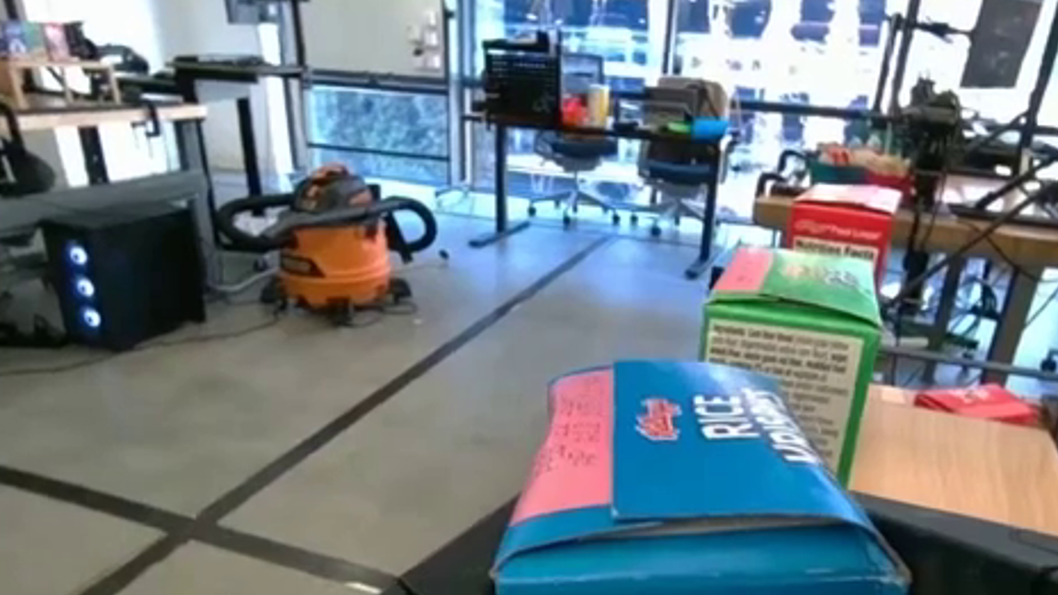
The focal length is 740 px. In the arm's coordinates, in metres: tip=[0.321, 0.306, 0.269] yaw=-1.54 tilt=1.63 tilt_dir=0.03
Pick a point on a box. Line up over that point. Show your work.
Box: at (794, 324)
Spot straight below the gripper: (675, 525)
Gap right in the picture ≈ 0.035 m
Gap up in the picture ≈ 0.079 m
Picture right, in the arm's axes = (cos(yaw), sin(yaw)) = (cos(-1.54), sin(-1.54)) = (0.031, -1.000)
Picture up, in the arm's axes = (-sin(yaw), cos(yaw)) = (1.000, 0.031)
Move = gap right × picture right + gap up × picture up = 0.035 × (0.031, -1.000) + 0.079 × (1.000, 0.031) = (0.080, -0.033) m
New position = tip + move = (0.321, 0.306) + (0.080, -0.033) = (0.401, 0.273) m
Length of the move = √(0.080² + (-0.033)²) = 0.087 m
Already lined up (within 0.02 m)? 0.087 ≥ 0.02, so no
